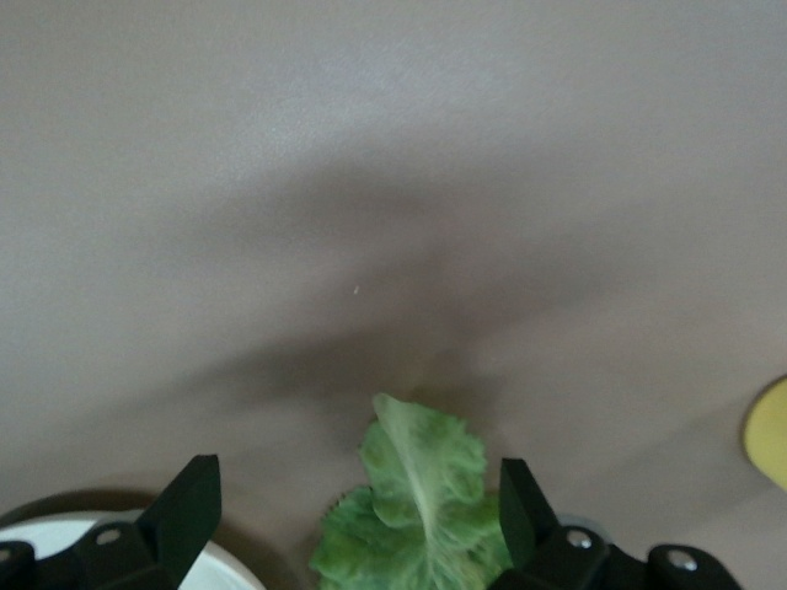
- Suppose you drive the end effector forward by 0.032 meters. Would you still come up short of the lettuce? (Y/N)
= Y
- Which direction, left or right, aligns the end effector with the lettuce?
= right
